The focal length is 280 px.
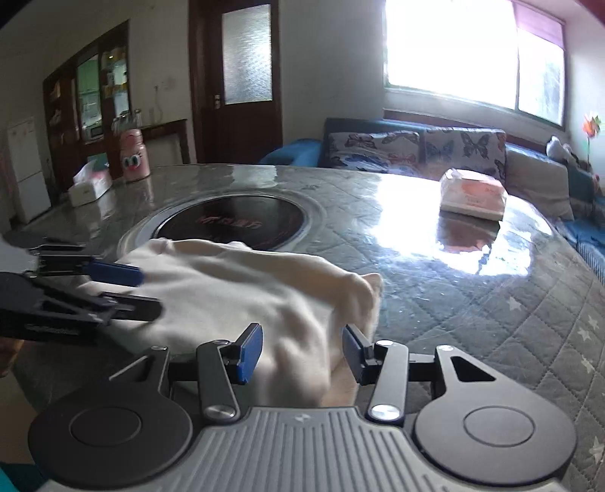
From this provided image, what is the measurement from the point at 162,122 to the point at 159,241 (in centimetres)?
263.5

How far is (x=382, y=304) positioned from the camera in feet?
0.811

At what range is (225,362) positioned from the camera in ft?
0.289

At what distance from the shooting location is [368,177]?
1.958 ft

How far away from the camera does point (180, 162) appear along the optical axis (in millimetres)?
2374

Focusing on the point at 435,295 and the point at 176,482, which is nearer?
the point at 176,482

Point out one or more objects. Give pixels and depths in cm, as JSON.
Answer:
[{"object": "white tissue box", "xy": [89, 187], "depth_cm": 54.7}, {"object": "garment", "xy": [235, 288], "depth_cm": 24.2}, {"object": "pink bottle", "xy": [134, 159], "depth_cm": 66.0}]

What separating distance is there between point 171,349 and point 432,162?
6.192 feet

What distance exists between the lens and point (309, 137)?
2013 mm

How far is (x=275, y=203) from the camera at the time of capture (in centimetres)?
47.2

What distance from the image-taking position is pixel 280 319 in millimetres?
205

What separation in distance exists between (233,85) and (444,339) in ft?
9.132

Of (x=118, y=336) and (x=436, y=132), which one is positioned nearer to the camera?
(x=118, y=336)

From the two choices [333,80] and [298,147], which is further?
[333,80]

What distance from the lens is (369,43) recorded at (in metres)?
1.552

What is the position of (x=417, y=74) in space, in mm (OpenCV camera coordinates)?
(1106, -1800, 2090)

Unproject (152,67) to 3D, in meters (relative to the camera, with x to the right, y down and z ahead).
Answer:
(-1.457, -1.905, 1.967)

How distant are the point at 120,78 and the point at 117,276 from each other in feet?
11.742
